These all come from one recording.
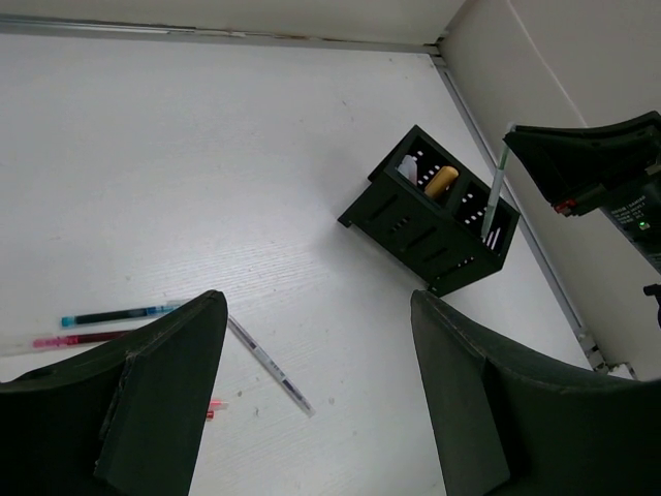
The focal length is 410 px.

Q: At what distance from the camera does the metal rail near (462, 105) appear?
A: 0.82 m
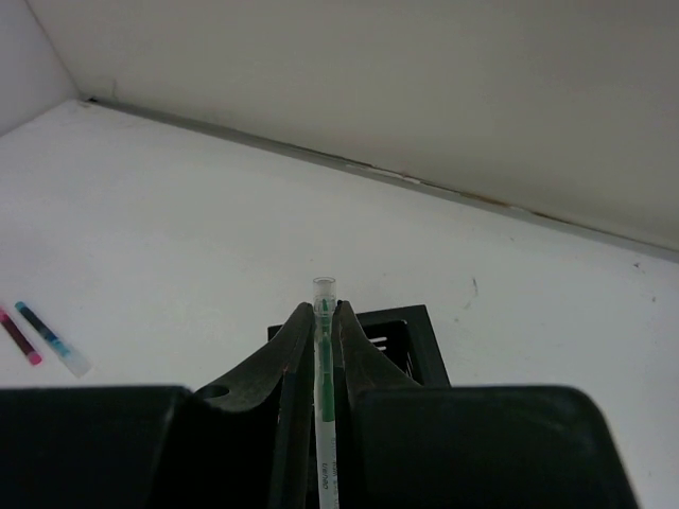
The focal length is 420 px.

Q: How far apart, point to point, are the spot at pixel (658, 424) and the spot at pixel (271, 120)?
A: 0.59 m
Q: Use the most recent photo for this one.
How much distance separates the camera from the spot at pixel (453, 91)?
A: 0.47 m
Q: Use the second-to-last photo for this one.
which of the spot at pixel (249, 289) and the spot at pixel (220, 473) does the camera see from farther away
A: the spot at pixel (249, 289)
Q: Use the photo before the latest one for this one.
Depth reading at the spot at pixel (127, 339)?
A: 0.10 m
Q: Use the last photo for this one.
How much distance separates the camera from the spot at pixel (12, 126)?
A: 0.75 m
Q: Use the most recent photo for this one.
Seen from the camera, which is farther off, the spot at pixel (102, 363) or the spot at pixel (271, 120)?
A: the spot at pixel (271, 120)
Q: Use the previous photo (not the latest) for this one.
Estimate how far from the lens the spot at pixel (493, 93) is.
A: 0.80 m
